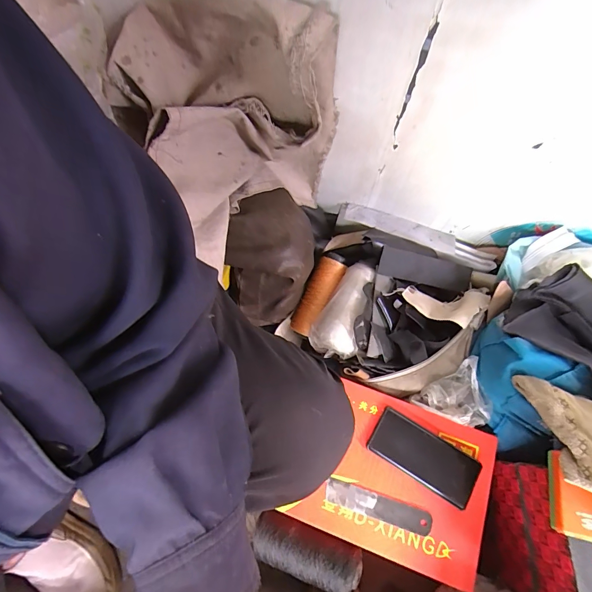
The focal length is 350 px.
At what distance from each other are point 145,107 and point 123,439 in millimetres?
452

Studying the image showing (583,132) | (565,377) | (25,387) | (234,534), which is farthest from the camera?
(565,377)

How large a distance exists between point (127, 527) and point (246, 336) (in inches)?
6.63

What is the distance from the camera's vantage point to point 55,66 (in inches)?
5.93

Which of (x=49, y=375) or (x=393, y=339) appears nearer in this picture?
(x=49, y=375)

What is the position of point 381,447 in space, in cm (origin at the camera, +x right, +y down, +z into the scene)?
(13.2, 23.6, 53.6)

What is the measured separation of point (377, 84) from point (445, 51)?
93mm

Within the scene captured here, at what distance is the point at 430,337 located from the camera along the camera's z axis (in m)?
0.59

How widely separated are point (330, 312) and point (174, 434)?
43.0 cm

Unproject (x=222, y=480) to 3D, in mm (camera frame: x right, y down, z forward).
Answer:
(-49, 124, 230)

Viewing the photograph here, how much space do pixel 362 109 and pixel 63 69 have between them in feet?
1.47

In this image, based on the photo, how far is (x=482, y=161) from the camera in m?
0.52

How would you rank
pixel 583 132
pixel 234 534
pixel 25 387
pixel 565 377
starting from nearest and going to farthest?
pixel 25 387 → pixel 234 534 → pixel 583 132 → pixel 565 377

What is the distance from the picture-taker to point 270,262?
22.26 inches

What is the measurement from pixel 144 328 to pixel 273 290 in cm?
37.2

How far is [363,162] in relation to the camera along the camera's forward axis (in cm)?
60.6

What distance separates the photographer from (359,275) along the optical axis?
24.40 inches

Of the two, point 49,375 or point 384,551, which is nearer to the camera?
point 49,375

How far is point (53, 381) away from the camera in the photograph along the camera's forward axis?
16.1 cm

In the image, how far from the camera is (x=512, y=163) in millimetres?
495

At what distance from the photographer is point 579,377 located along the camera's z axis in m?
0.47

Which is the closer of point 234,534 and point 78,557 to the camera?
point 234,534

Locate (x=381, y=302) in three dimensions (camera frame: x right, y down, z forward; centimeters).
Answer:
(14.3, 1.2, 58.3)
